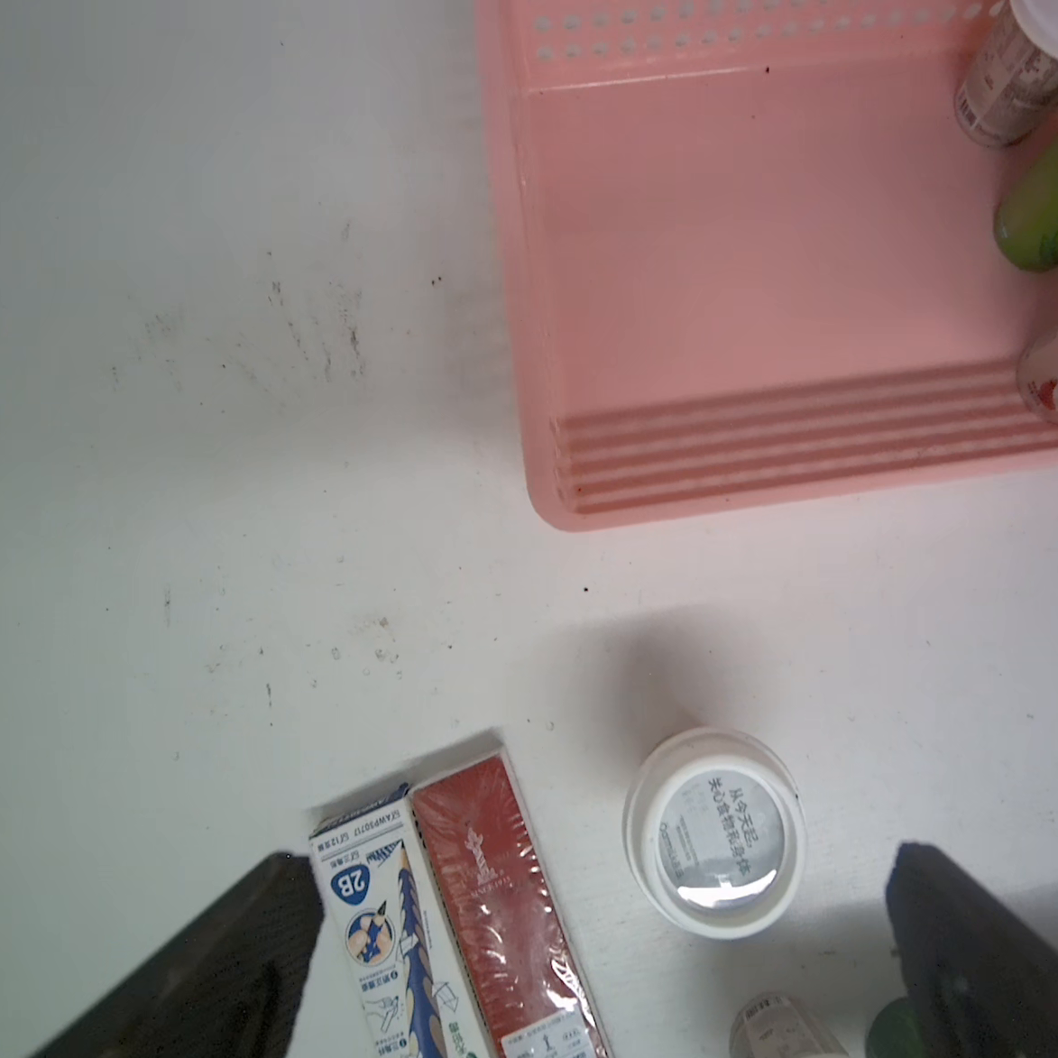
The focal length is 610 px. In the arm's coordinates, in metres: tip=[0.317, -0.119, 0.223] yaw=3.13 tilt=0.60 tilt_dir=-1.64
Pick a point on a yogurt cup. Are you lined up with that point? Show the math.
Yogurt cup: pixel (711, 805)
Where the gripper would land if lowered straight down: (591, 701)
Gap right in the picture ~ 0.045 m
Gap up in the picture ~ -0.027 m
Picture right, in the arm's axes = (cos(yaw), sin(yaw)) = (cos(3.13), sin(3.13)) = (-1.000, 0.012)
Picture up, in the arm's axes = (-sin(yaw), cos(yaw)) = (-0.012, -1.000)
Move = gap right * picture right + gap up * picture up = 0.045 * (-1.000, 0.012) + (-0.027) * (-0.012, -1.000) = (-0.045, 0.028) m
Target = tip + move = (0.317, -0.119) + (-0.045, 0.028) = (0.272, -0.091) m
Distance to move = sqrt((-0.045)**2 + 0.028**2) = 0.053 m
Lined up (within 0.02 m)? 0.053 >= 0.02, so no
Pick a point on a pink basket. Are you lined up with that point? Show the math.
Pink basket: pixel (777, 317)
Where the gripper would land if lowered straight down: (591, 701)
Gap right in the picture ~ 0.100 m
Gap up in the picture ~ 0.190 m
Picture right, in the arm's axes = (cos(yaw), sin(yaw)) = (cos(3.13), sin(3.13)) = (-1.000, 0.012)
Picture up, in the arm's axes = (-sin(yaw), cos(yaw)) = (-0.012, -1.000)
Move = gap right * picture right + gap up * picture up = 0.100 * (-1.000, 0.012) + 0.190 * (-0.012, -1.000) = (-0.102, -0.189) m
Target = tip + move = (0.317, -0.119) + (-0.102, -0.189) = (0.215, -0.308) m
Distance to move = sqrt((-0.102)**2 + (-0.189)**2) = 0.215 m
Lined up (within 0.02 m)? 0.215 >= 0.02, so no
